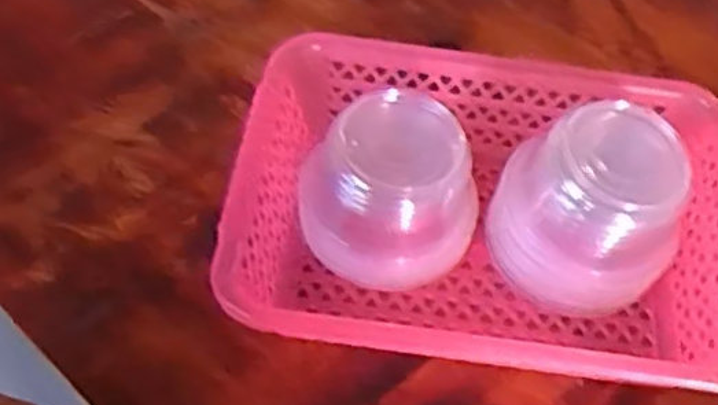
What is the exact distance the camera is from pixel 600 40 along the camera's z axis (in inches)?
26.81

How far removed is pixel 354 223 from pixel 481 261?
0.309 feet

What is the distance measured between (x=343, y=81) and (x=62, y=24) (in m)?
0.248

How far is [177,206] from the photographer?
57.6cm

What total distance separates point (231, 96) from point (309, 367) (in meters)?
0.230

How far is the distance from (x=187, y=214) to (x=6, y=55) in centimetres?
20.5

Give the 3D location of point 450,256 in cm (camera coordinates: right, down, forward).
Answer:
(6.0, 3.5, 53.5)

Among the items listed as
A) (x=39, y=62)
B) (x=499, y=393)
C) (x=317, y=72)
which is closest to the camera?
(x=499, y=393)

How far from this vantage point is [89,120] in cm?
60.9

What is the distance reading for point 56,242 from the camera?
55.8 centimetres

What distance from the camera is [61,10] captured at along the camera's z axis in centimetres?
67.2

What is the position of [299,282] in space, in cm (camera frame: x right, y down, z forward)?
(-3.8, 5.2, 53.9)

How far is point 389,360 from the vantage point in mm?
510

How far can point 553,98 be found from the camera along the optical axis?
0.561 m

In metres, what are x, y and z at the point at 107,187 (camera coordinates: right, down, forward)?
(-0.174, -0.011, 0.583)

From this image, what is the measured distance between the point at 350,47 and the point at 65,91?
0.223 metres

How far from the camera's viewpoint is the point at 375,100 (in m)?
0.521

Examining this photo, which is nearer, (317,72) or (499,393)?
(499,393)

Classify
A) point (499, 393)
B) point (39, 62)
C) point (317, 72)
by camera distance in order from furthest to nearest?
point (39, 62) → point (317, 72) → point (499, 393)

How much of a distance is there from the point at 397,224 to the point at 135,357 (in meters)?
0.177

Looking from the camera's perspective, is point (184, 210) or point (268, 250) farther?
point (184, 210)

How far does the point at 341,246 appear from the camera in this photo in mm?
539

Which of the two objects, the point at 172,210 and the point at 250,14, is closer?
the point at 172,210
